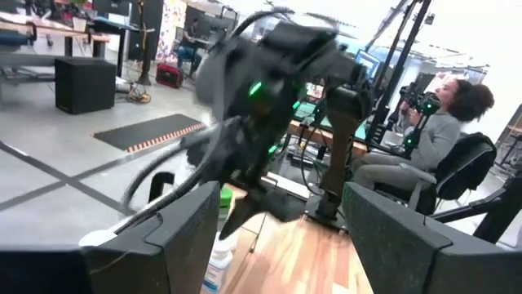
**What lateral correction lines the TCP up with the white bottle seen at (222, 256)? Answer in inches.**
left by 2.8

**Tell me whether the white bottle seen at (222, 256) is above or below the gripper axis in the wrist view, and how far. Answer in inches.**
down by 8.9

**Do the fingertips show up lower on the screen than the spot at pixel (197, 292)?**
no

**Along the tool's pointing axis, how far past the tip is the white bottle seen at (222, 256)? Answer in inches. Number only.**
8.4

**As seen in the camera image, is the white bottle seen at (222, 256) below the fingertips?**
yes

